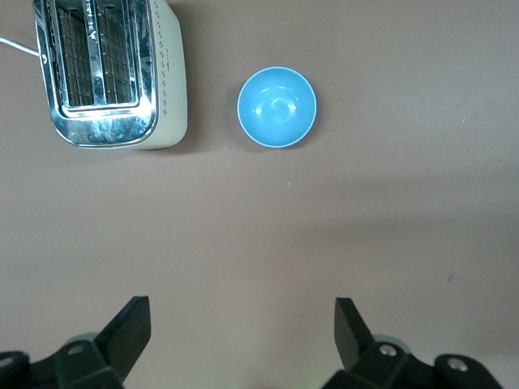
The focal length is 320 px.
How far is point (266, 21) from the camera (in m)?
0.565
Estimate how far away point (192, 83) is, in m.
0.584
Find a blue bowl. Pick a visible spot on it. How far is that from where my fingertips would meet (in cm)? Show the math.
Where the fingertips would meet: at (242, 316), depth ≈ 16.4 cm
Blue bowl: at (276, 99), depth ≈ 56.6 cm
Ahead = object depth - fingertip depth = 56.6 - 16.4 = 40.2 cm
Right of the fingertips ≈ 3.7 cm
Down from the fingertips ≈ -24.0 cm
Straight-line distance = √(ahead² + right² + down²) = √(40.2² + 3.7² + (-24.0)²) = 47.0 cm
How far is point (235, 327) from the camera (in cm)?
65.0
